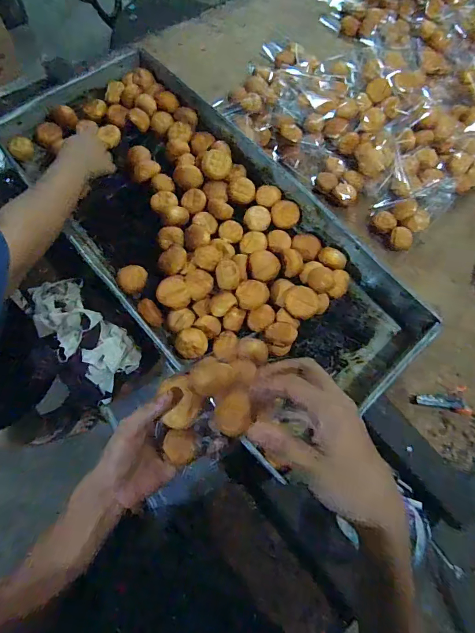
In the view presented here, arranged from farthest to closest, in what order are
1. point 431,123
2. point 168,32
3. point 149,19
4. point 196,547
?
point 149,19
point 168,32
point 431,123
point 196,547

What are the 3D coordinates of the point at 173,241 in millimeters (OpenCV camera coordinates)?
(-115, -136, 681)

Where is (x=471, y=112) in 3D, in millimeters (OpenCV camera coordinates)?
(554, -489, 909)

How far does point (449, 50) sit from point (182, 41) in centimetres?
67.4

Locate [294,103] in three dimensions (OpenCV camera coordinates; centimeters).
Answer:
(13.2, -49.6, 86.7)

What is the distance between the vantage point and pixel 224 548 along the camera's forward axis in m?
0.643

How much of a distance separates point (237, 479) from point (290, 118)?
73.5cm

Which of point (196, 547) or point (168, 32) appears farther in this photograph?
point (168, 32)

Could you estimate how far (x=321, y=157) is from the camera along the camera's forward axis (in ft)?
2.785

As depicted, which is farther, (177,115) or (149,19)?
(149,19)

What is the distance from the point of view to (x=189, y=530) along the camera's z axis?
2.102 feet

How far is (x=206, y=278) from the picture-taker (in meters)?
0.660

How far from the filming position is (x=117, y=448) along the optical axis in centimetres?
42.5

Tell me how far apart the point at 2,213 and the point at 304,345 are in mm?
498

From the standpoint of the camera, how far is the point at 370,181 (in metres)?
0.825

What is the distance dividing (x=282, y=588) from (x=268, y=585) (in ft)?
0.070

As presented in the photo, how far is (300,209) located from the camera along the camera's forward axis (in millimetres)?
741

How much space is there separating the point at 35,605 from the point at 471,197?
969 mm

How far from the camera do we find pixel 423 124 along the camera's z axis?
852mm

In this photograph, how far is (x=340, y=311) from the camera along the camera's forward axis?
2.312 feet

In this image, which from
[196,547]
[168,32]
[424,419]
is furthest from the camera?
[168,32]

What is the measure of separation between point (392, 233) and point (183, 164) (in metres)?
0.443
